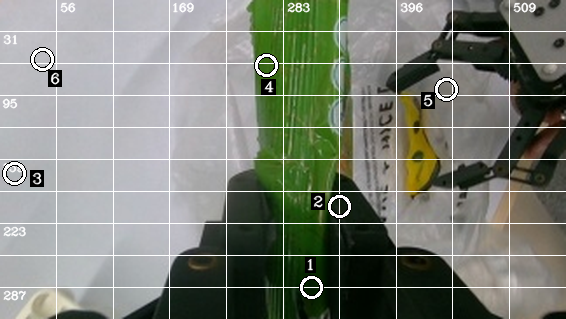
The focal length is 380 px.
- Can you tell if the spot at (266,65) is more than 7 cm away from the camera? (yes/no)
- yes
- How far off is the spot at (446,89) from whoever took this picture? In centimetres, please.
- Depth: 39.3 cm.
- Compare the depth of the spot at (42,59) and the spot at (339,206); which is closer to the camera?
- The spot at (339,206), I think.
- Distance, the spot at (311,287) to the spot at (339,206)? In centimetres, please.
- It's about 2.0 cm.
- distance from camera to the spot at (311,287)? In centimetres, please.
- Somewhere near 8.9 cm.
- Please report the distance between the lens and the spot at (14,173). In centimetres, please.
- It's 29.3 cm away.
